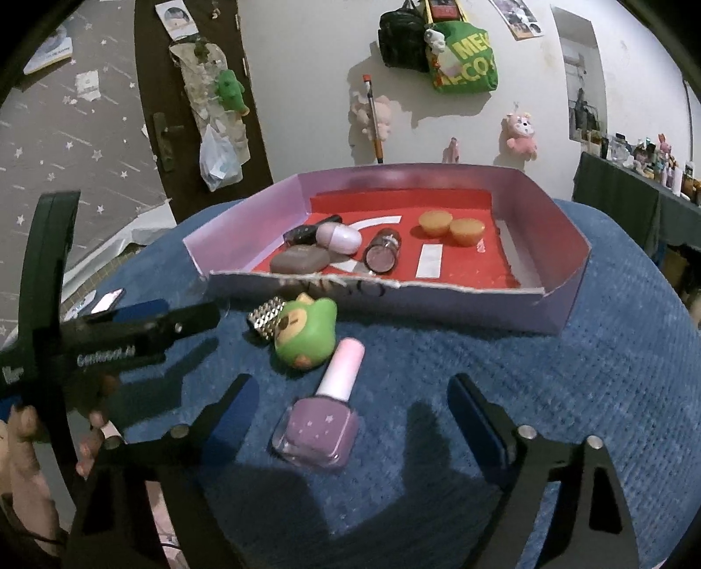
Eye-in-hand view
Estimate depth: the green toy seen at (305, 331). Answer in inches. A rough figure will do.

6 inches

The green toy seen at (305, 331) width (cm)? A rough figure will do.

4 centimeters

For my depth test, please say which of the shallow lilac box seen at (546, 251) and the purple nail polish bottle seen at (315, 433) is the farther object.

the shallow lilac box

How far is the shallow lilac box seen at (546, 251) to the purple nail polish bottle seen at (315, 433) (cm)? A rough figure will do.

21 centimeters

